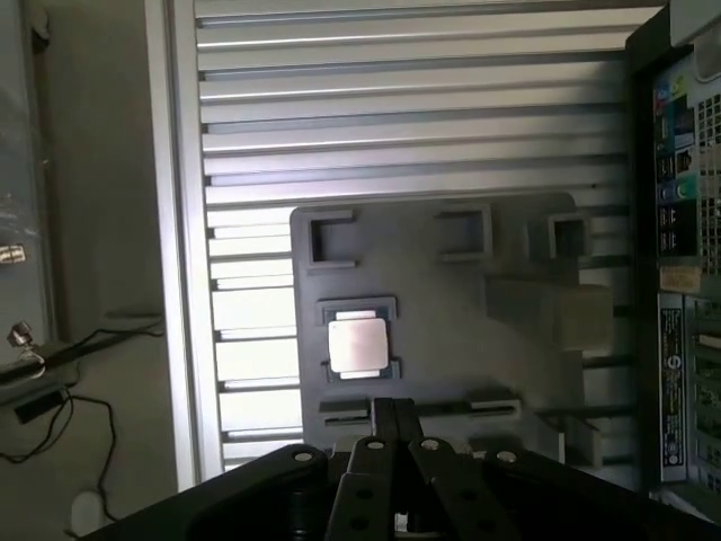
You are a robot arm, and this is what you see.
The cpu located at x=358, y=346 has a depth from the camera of 31.6 centimetres.
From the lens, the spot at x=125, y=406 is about 116.3 centimetres away.
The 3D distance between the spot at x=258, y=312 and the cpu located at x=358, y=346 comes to 8.2 centimetres.
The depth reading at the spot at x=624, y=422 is 34.3 centimetres.
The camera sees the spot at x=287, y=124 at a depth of 33.4 centimetres.
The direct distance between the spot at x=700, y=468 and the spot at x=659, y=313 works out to 11.3 centimetres.
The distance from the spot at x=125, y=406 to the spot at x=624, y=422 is 118.7 centimetres.
